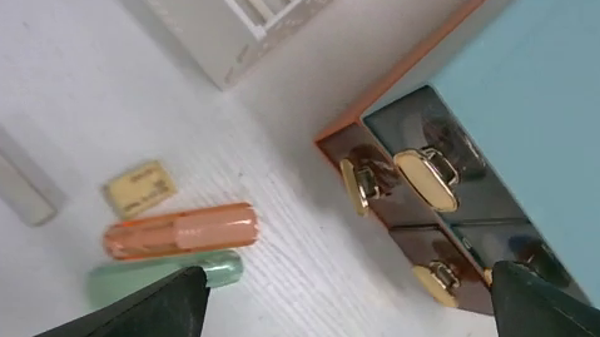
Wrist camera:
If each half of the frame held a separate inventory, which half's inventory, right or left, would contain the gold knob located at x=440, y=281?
Right.
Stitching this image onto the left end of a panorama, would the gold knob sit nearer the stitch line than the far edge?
Yes.
